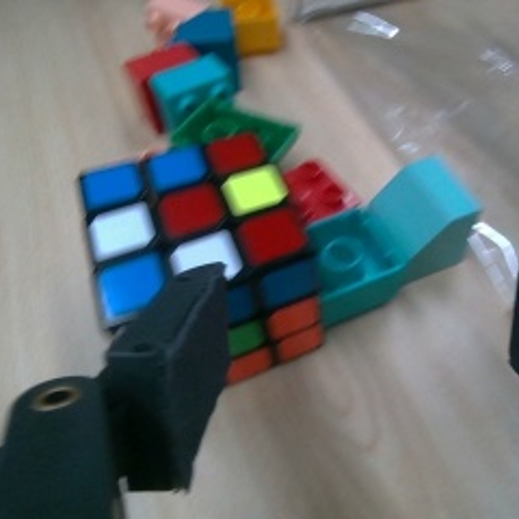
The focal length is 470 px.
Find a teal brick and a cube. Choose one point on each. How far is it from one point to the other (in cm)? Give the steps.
Teal brick: at (392, 245), depth: about 18.0 cm
Cube: at (197, 232), depth: about 13.2 cm
Offset across the image: about 6.1 cm
Depth offset = 18.0 - 13.2 = 4.8 cm
Total distance = sqrt(offset across the image^2 + depth offset^2) = sqrt(6.1^2 + 4.8^2) = 7.8 cm
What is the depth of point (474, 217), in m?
0.170
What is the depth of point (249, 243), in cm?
13.1
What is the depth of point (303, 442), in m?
0.150
